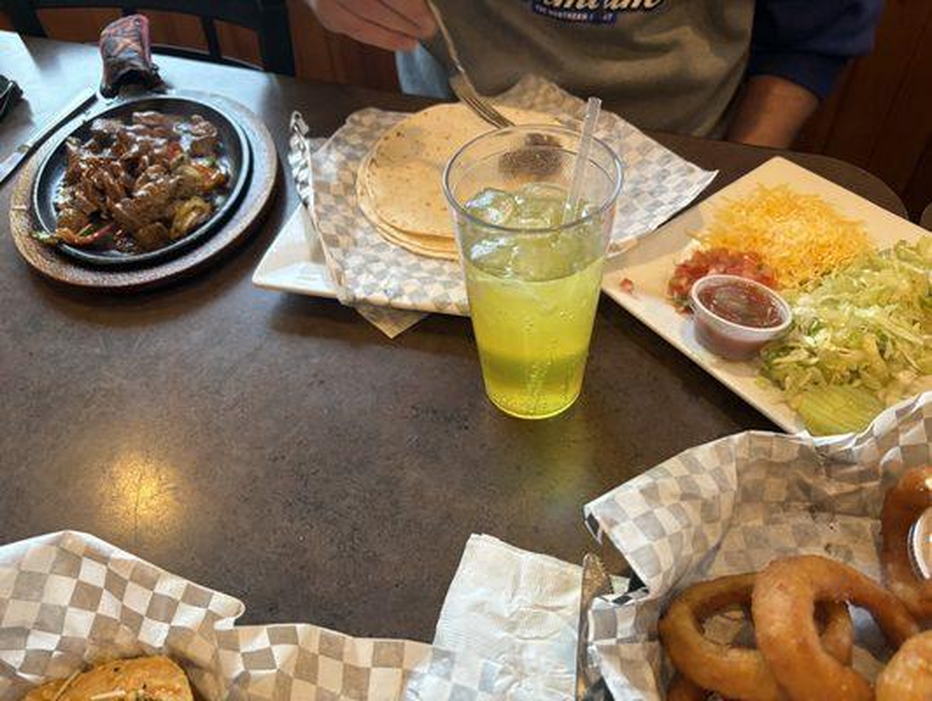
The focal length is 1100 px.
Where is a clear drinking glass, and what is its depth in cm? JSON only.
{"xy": [531, 260], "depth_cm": 61.4}
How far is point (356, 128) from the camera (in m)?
0.870
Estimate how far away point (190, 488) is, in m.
0.663
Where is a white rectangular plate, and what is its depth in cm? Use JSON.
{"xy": [677, 242], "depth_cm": 78.3}
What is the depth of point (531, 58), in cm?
92.4
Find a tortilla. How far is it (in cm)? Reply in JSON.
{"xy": [423, 167], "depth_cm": 84.3}
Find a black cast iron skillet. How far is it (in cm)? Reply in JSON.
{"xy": [123, 111], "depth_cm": 90.6}
